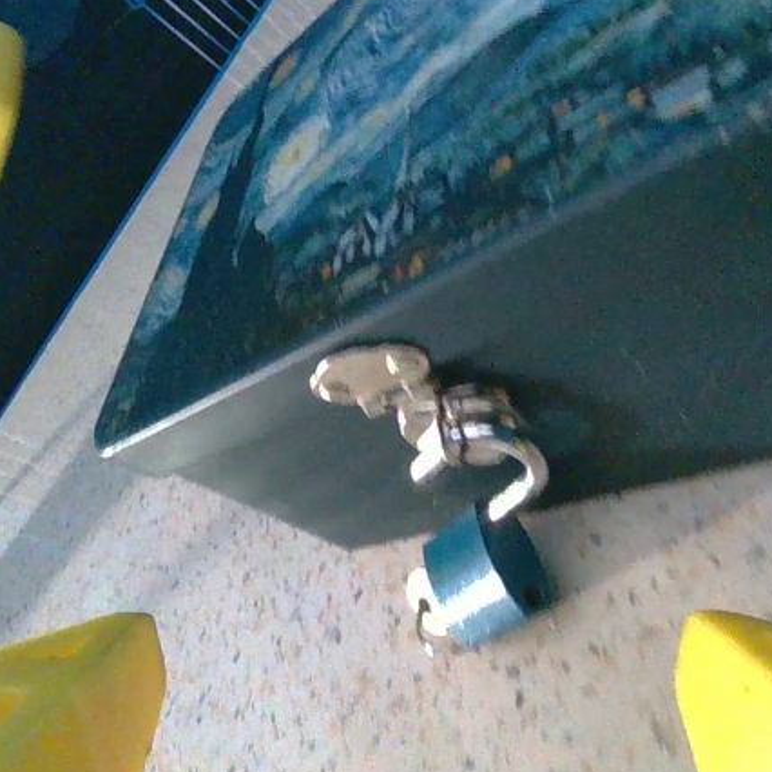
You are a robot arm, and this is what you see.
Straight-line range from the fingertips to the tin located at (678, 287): 5.7 cm.
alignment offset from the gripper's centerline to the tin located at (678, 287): 3.3 cm to the right, 4.4 cm up.
